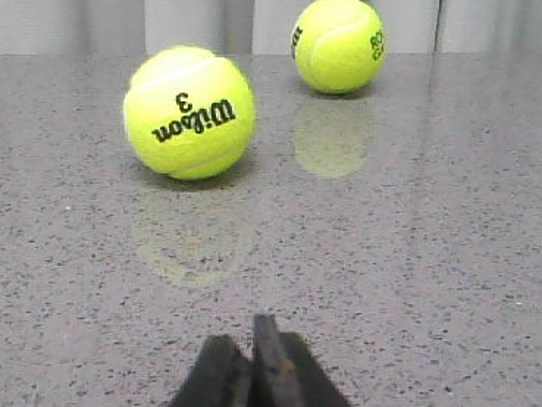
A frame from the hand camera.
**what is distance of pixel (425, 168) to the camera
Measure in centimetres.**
around 41 cm

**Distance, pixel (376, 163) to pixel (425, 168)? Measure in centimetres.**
around 3 cm

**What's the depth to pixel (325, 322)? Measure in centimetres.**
around 27 cm

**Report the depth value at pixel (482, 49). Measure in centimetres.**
around 67 cm

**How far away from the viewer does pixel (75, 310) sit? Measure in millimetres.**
around 275 mm

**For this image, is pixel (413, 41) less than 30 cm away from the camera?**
nope

